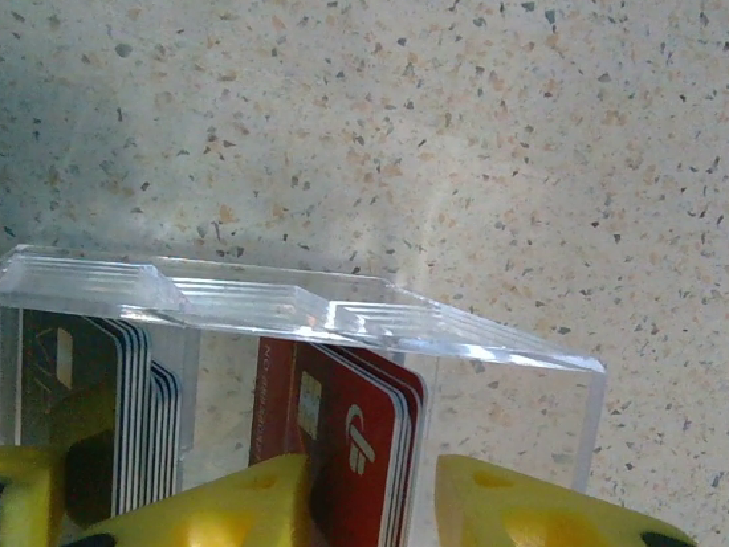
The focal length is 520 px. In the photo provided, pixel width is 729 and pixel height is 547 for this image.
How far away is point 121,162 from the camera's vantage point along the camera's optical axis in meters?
0.126

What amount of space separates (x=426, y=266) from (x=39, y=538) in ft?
0.336

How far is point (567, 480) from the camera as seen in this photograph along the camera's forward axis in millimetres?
159

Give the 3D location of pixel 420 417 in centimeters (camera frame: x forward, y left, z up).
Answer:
(7.6, -0.8, -2.1)

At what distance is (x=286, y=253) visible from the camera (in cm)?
13.6

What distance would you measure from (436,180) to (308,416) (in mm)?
73

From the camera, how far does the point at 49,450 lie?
0.091 m

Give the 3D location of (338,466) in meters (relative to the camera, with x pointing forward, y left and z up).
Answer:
(0.088, 0.004, -0.033)

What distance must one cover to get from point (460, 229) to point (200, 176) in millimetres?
69

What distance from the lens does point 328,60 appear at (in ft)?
0.430

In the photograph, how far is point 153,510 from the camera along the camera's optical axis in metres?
0.069

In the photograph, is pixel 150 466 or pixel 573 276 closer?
pixel 150 466

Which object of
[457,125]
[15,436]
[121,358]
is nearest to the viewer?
[121,358]

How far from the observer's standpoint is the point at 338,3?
5.10 inches

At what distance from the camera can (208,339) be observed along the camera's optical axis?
0.135 meters

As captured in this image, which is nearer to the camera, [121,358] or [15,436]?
[121,358]

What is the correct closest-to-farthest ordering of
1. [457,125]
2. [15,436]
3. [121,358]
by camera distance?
[121,358]
[15,436]
[457,125]

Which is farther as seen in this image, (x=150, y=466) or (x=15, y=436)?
(x=15, y=436)

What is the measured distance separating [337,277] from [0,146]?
8.5 cm

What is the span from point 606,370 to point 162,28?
154 mm

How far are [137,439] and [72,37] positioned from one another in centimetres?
9.5

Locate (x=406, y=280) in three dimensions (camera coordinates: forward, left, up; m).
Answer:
(0.142, -0.011, -0.002)

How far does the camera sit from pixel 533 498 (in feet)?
0.232
